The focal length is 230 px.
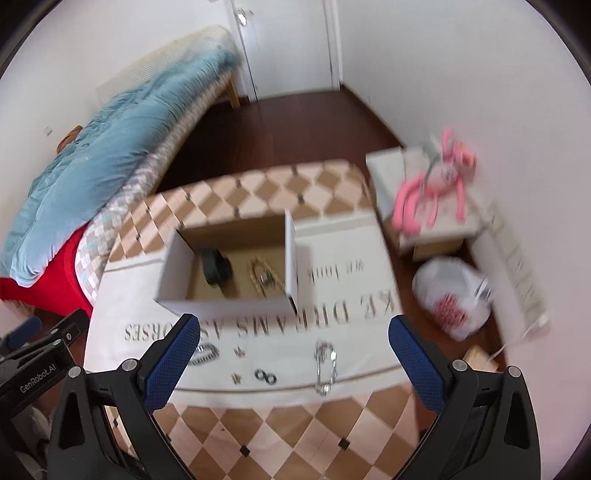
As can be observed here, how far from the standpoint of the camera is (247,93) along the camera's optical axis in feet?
6.12

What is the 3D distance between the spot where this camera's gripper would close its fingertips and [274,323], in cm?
17.1

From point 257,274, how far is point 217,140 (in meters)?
1.58

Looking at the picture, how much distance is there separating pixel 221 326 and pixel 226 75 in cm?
183.8

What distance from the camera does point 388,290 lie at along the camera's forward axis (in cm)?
29.1

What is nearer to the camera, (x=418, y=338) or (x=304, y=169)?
(x=418, y=338)

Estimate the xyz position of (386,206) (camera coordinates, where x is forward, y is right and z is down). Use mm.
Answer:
(748, 327, -156)

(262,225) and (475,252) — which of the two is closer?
(262,225)

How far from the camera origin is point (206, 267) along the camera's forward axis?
28.4 centimetres

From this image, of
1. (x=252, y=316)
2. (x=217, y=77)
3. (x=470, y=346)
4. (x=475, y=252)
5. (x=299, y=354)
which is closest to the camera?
(x=299, y=354)

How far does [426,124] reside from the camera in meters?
0.78

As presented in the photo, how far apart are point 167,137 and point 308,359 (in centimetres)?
89.6

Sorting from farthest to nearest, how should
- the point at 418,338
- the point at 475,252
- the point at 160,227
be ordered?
the point at 475,252, the point at 160,227, the point at 418,338

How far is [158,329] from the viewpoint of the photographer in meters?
0.30

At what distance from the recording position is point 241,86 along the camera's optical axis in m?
1.79

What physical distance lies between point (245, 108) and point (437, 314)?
223.3cm

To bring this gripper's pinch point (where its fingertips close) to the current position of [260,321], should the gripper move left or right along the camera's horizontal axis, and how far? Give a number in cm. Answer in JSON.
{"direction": "left", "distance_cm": 4.4}

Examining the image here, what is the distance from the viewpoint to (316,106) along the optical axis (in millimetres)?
1657

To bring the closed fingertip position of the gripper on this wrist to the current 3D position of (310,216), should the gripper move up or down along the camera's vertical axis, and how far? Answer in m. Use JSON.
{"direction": "up", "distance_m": 0.094}

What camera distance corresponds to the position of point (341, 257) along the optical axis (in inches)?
12.97

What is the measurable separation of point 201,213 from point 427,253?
0.69 metres

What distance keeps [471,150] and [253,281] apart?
0.80 m

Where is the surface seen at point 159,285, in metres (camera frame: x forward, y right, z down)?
(0.259, -0.175, 0.046)

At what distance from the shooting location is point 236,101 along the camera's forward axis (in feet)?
5.98

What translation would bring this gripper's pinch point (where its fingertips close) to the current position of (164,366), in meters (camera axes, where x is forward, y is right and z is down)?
(-0.061, -0.050, 0.007)

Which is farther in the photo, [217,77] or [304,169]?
[217,77]

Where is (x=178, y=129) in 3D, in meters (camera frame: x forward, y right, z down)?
(0.786, -0.493, -0.521)
